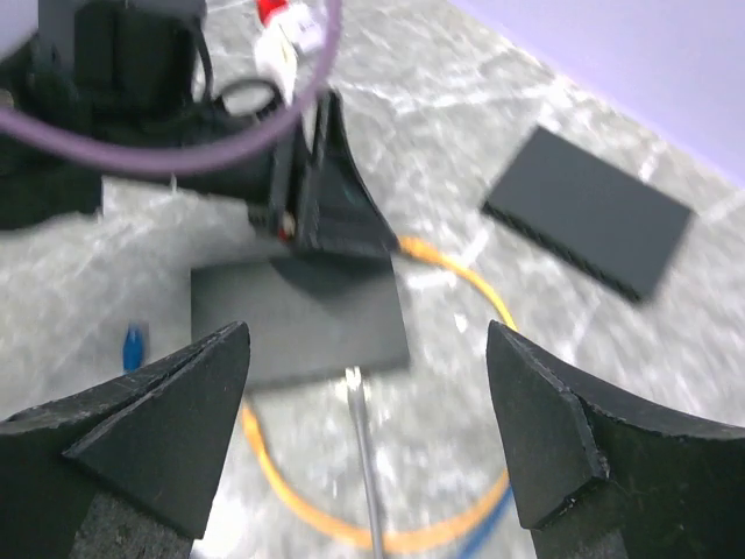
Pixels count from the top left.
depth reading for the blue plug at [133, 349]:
13.7 inches
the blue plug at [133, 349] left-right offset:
Left by 7.3 inches
